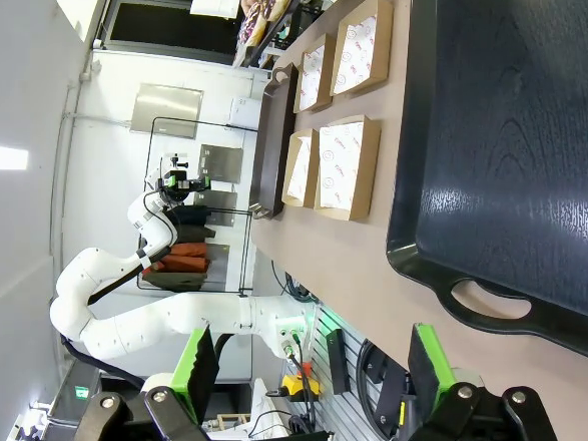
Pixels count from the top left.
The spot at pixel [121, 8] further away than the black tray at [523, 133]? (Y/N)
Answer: Y
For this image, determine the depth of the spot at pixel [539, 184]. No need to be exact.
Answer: 23 centimeters
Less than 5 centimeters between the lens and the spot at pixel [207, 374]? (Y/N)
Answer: N
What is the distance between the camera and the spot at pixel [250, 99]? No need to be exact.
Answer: 409 centimeters
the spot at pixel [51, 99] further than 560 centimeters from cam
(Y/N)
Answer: N
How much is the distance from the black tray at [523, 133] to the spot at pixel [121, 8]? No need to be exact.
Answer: 455 centimeters
